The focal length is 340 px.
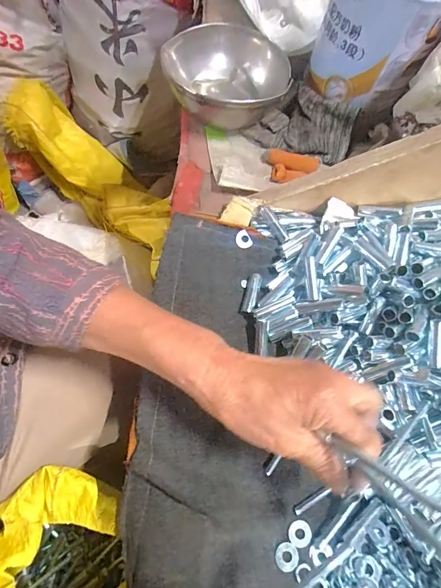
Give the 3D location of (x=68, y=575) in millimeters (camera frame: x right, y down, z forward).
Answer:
(-194, 359, 429)

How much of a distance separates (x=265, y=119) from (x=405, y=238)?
0.780 feet

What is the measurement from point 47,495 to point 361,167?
0.44 meters

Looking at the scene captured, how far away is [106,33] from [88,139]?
0.715 feet

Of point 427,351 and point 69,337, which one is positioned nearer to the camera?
point 69,337

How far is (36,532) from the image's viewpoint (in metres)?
0.35

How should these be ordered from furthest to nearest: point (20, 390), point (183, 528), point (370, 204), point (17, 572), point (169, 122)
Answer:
1. point (169, 122)
2. point (17, 572)
3. point (370, 204)
4. point (20, 390)
5. point (183, 528)

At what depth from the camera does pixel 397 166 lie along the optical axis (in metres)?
0.31

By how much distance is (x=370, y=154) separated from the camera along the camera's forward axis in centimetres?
31.3

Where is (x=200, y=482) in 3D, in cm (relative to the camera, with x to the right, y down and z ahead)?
(-1.6, 14.8, 26.4)

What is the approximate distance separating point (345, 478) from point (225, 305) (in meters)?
0.17

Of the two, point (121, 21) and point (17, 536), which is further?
point (121, 21)

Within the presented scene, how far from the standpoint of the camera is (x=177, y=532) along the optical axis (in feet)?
0.84

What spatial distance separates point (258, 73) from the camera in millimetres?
424

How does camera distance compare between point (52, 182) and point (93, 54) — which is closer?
point (93, 54)

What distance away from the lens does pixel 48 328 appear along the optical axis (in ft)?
0.82

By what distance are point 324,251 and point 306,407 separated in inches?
6.98

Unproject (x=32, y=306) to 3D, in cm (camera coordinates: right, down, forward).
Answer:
(-13.4, 0.9, 23.9)

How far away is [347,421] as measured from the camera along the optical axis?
0.682 feet

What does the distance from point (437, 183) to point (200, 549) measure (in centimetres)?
39.0

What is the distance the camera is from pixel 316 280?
328 mm

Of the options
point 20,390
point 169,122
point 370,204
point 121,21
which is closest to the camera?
point 20,390

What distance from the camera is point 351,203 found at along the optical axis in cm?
35.9
